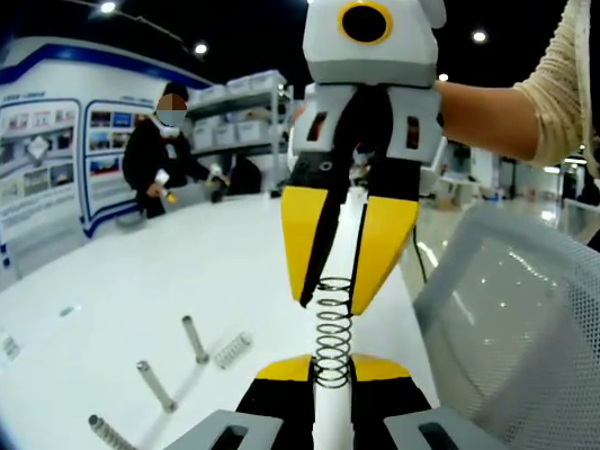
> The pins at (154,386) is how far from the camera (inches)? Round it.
5 in.
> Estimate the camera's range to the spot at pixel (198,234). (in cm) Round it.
73 cm.
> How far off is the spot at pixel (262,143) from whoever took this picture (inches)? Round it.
95 in.
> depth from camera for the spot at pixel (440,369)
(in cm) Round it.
18 cm.
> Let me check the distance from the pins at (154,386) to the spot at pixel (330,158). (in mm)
216 mm.
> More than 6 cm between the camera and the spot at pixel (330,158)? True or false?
True.
